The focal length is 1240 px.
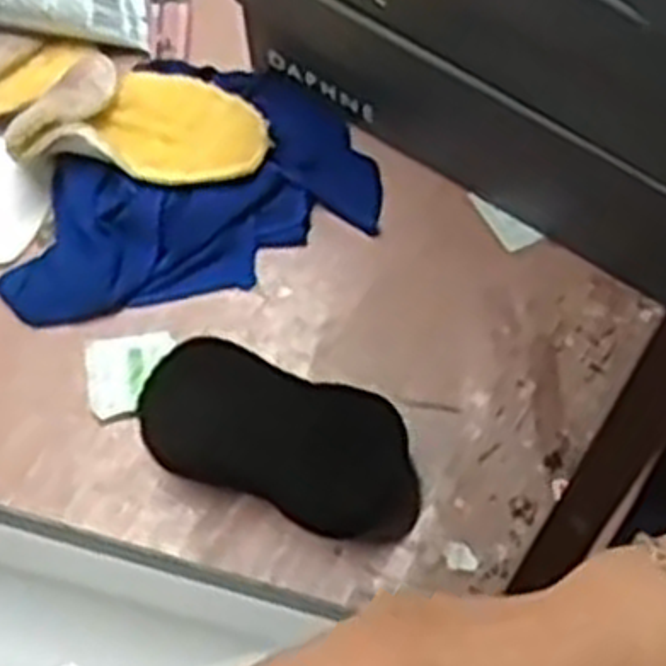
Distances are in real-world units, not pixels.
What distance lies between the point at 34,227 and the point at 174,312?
0.089m

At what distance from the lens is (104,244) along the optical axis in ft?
2.139

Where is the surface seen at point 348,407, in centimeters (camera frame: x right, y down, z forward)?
(0.8, 3.5, 58.9)

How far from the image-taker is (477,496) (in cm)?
59.3

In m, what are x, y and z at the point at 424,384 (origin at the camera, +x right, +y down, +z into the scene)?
(0.046, 0.025, 0.621)

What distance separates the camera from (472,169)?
652mm

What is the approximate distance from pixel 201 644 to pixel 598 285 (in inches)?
10.44

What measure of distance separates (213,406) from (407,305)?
116mm

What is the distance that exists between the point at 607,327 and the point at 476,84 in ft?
0.470

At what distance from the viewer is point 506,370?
24.52 inches

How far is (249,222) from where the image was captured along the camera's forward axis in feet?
2.173

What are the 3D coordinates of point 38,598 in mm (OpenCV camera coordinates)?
(-133, 120, 586)

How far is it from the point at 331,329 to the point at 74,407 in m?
0.132

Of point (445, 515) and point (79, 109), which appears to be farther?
point (79, 109)

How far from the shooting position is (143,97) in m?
0.667

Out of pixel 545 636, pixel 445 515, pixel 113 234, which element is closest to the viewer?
pixel 545 636

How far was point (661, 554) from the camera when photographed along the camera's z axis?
364mm

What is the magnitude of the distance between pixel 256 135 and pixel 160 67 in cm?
6.9

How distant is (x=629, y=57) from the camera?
506 millimetres

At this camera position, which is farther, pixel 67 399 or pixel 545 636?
pixel 67 399

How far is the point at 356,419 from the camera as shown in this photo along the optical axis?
588mm

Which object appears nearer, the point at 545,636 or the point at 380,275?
the point at 545,636

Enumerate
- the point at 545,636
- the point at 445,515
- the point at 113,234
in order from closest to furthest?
1. the point at 545,636
2. the point at 445,515
3. the point at 113,234
